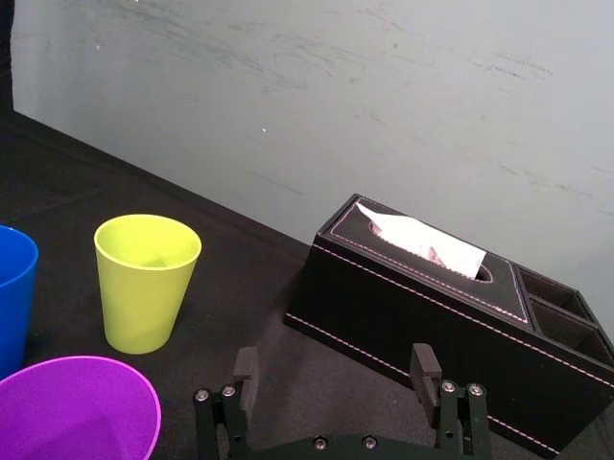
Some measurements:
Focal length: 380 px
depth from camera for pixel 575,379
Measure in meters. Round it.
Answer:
Roughly 0.26 meters from the viewpoint.
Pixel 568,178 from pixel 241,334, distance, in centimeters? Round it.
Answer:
Best guess: 55 centimeters.
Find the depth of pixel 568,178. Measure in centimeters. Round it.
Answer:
The camera is 57 centimeters from pixel 568,178.
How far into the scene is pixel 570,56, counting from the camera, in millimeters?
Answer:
Roughly 521 millimeters.
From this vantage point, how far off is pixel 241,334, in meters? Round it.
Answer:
That's 0.31 meters.
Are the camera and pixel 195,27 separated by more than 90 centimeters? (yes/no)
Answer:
No.
